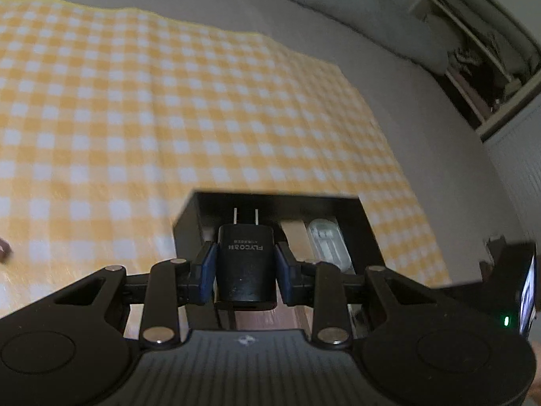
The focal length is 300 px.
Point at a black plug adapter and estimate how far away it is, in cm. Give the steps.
Position in the image: (245, 262)
Edges: (245, 223), (245, 310)
Span in the image = 310 - 223 = 87 px
Physical span ~ 4.3 cm
Distance = focal length * physical span / span in the image = 300 * 4.3 / 87 = 14.8 cm
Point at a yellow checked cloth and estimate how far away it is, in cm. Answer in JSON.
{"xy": [127, 88], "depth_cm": 34.7}
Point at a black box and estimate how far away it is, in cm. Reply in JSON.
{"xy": [186, 215], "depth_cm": 23.9}
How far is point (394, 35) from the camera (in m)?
1.073
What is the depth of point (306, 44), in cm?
70.0
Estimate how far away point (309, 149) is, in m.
0.443
